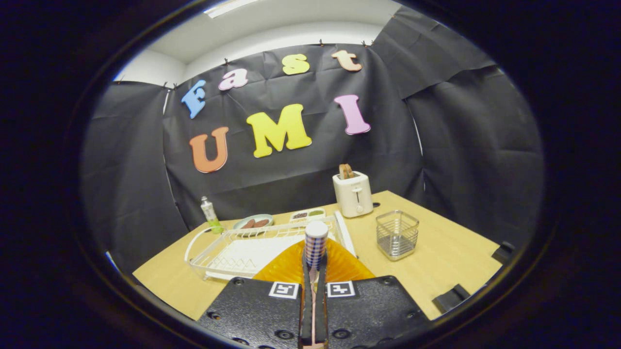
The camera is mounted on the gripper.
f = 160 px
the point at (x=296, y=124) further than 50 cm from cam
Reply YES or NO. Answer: YES.
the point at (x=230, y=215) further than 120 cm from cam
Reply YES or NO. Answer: NO.
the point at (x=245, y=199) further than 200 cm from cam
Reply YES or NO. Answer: NO.
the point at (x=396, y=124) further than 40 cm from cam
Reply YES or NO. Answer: YES.
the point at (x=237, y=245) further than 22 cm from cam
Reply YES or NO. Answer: YES.
